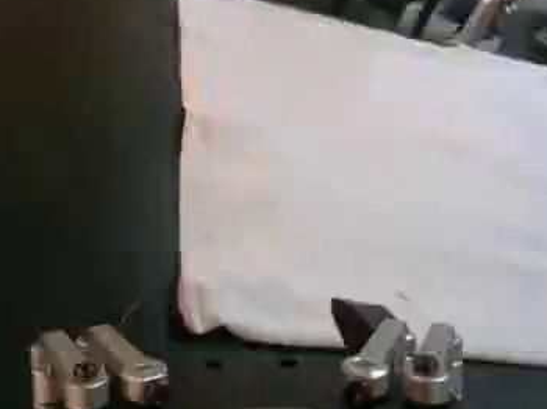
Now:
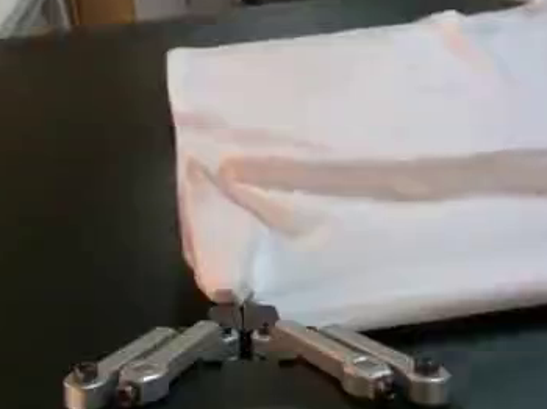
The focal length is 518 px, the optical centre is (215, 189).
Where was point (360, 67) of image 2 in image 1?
[328, 82]
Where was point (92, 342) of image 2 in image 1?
[38, 237]
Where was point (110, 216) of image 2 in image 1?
[76, 135]
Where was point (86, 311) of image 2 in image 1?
[38, 209]
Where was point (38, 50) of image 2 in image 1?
out of view
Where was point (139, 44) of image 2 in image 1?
out of view
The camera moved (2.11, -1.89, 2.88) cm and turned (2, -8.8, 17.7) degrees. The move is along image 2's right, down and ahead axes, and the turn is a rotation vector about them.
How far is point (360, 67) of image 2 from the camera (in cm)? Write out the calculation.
Match in image 1: (328, 82)
Lens distortion: small
Without the rotation = (328, 82) rotated by (-2, 8.8, -17.7) degrees = (375, 54)
Shift in x = 375 − 360 = 15 px
Pixels from centre = 375 − 215 = 160 px
Depth = (focal length × move right − pixels from centre × move ahead) / shift = (518 × 2.11 − 160 × 2.88) / 15 = (1092.98 − 460.8) / 15 = 632.18 / 15 = 42.1 cm
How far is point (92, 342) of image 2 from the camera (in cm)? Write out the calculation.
Match in image 1: (38, 237)
Lens distortion: small
Without the rotation = (38, 237) rotated by (-2, 8.8, -17.7) degrees = (146, 291)
Shift in x = 146 − 92 = 54 px
Pixels from centre = 146 − 215 = -69 px
Depth = (focal length × move right − pixels from centre × move ahead) / shift = (518 × 2.11 − (-69) × 2.88) / 54 = (1092.98 − (-198.72)) / 54 = 1291.7 / 54 = 23.9 cm
